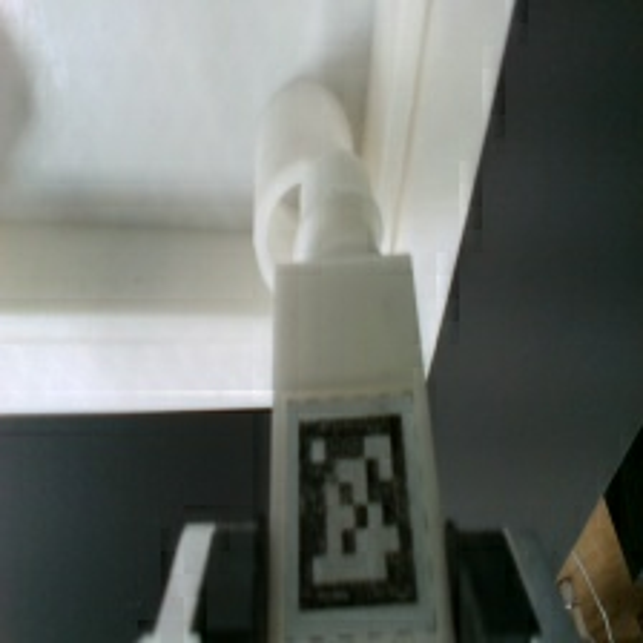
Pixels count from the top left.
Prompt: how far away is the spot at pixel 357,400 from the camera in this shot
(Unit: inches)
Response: ~3.1 inches

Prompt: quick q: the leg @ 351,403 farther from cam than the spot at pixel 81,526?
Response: No

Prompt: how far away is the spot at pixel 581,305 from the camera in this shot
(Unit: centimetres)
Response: ~20.5 centimetres

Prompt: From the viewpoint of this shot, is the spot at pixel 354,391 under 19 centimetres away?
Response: Yes

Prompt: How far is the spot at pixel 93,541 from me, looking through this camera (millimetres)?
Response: ~243 millimetres

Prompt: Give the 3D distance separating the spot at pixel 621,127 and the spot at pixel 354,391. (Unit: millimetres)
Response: ~143 millimetres

